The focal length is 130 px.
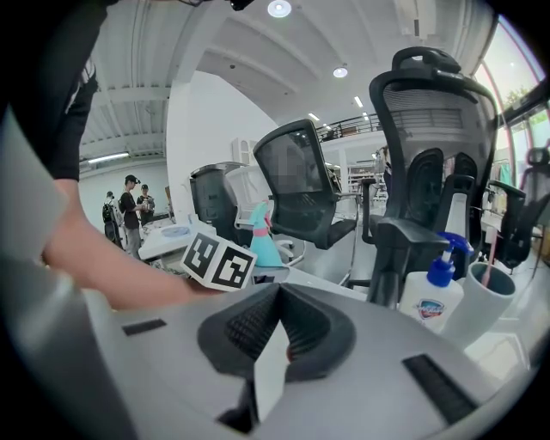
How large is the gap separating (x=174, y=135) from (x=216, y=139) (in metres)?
1.195

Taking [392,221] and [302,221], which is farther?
[302,221]

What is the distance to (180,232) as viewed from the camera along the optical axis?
97.8 centimetres

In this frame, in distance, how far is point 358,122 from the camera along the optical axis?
13.084 ft

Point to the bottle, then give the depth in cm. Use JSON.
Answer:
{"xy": [264, 241], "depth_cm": 27.2}

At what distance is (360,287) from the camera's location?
2.285 feet

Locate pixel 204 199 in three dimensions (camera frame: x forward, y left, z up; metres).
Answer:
(1.290, 0.831, 0.211)

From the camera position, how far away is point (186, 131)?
3.968 feet

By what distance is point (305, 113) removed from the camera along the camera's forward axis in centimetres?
492.5

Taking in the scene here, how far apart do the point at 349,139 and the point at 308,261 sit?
5.279m

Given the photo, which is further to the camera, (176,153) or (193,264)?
(176,153)

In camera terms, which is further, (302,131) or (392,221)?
(302,131)

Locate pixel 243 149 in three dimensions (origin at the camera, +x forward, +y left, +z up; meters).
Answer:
(2.498, 0.775, 1.460)

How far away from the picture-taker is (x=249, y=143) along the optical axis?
8.461 feet

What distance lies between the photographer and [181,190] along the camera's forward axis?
1306mm

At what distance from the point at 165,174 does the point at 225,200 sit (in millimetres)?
3327

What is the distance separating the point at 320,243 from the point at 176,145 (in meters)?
1.805

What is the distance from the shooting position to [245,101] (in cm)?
244.7
